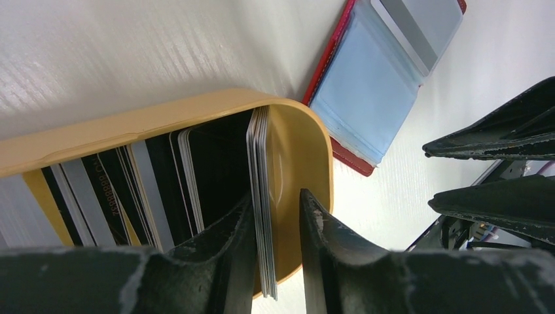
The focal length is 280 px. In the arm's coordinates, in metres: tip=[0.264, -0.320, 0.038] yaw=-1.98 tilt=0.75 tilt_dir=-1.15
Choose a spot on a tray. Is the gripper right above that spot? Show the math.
Tray: at (294, 150)
Spot straight below the gripper: (267, 185)
Offset right in the image: about 0.016 m
Offset up in the image: about 0.019 m
Image right, in the arm's axes = (cos(yaw), sin(yaw)) = (cos(-1.98), sin(-1.98)) = (-0.398, -0.917)
Image up, in the arm's axes = (-sin(yaw), cos(yaw)) = (0.917, -0.398)
Move = offset right * image right + offset up * image up = 0.016 * (-0.398, -0.917) + 0.019 * (0.917, -0.398) = (0.011, -0.022) m
Target = tip + move = (0.264, -0.320) + (0.011, -0.022) = (0.275, -0.342) m
Length of the move = sqrt(0.011^2 + (-0.022)^2) = 0.025 m
Lined up (within 0.02 m)? 0.025 >= 0.02, so no
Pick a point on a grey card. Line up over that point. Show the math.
Grey card: at (419, 26)
Spot straight below the gripper: (267, 185)
Offset right in the image: about 0.128 m
Offset up in the image: about 0.086 m
Image right, in the arm's axes = (cos(yaw), sin(yaw)) = (cos(-1.98), sin(-1.98)) = (-0.398, -0.917)
Image up, in the arm's axes = (-sin(yaw), cos(yaw)) = (0.917, -0.398)
Move = offset right * image right + offset up * image up = 0.128 * (-0.398, -0.917) + 0.086 * (0.917, -0.398) = (0.028, -0.152) m
Target = tip + move = (0.264, -0.320) + (0.028, -0.152) = (0.292, -0.472) m
Length of the move = sqrt(0.028^2 + (-0.152)^2) = 0.155 m
Lined up to begin with (within 0.02 m)? 0.155 >= 0.02, so no
